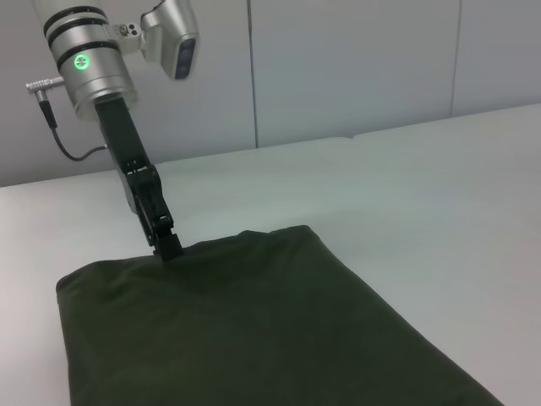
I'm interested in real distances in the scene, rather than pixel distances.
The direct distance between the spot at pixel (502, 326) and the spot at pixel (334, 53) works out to five hundred eighty-seven millimetres.
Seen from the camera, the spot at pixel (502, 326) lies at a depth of three hundred sixty-nine millimetres.
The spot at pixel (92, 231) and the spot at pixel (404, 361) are three hundred sixty-eight millimetres apart.
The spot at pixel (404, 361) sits three hundred thirty-nine millimetres from the camera.
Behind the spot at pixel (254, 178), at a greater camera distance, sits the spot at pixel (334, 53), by one hundred forty-eight millimetres.
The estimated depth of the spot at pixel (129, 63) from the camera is seven hundred forty-eight millimetres.
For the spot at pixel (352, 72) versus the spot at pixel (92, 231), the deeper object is the spot at pixel (352, 72).
